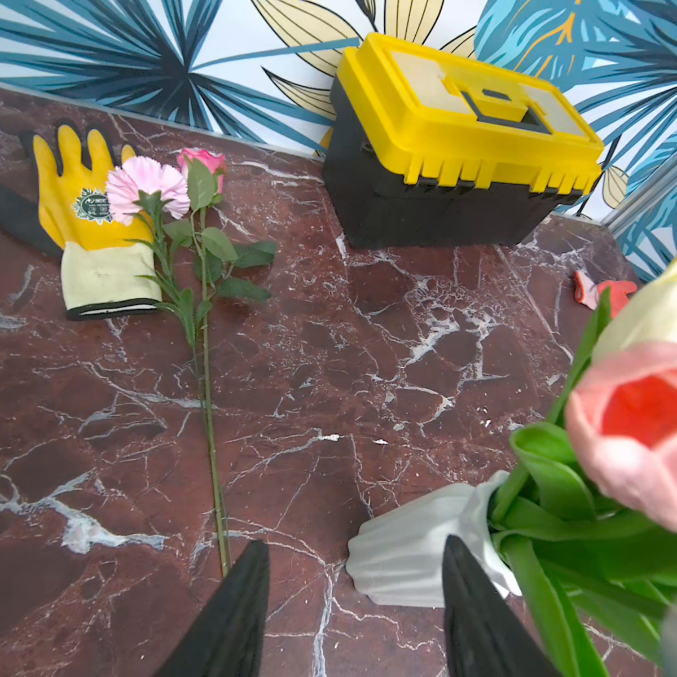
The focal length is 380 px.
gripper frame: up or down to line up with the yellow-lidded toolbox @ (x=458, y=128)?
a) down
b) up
b
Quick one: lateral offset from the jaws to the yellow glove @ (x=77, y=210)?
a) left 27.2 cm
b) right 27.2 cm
a
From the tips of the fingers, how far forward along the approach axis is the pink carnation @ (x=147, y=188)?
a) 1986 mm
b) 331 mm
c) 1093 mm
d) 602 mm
b
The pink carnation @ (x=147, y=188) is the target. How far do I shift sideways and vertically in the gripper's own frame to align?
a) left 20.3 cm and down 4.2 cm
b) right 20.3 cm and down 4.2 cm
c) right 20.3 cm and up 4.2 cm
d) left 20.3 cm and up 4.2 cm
d
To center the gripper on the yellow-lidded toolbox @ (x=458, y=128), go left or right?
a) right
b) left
a
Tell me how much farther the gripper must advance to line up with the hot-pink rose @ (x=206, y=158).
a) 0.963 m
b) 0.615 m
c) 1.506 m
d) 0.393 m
d
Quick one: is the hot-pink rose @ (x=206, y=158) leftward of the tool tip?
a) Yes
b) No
a
